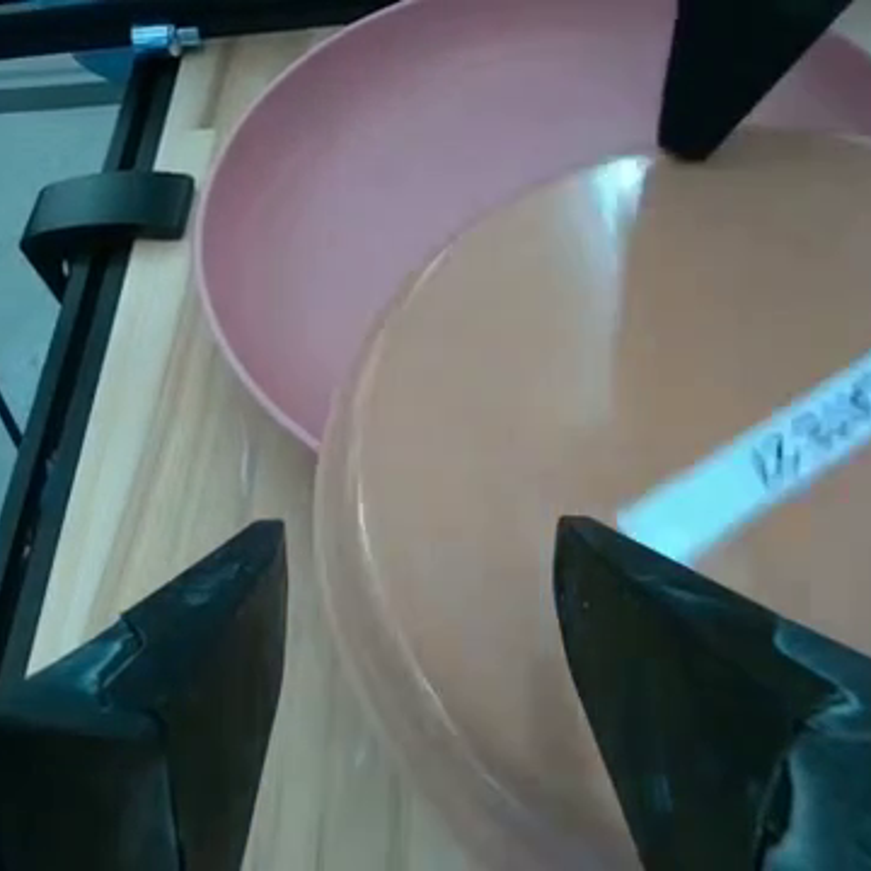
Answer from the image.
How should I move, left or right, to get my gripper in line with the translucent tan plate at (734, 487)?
Right.
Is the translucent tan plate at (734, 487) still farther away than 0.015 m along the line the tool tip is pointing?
Yep.
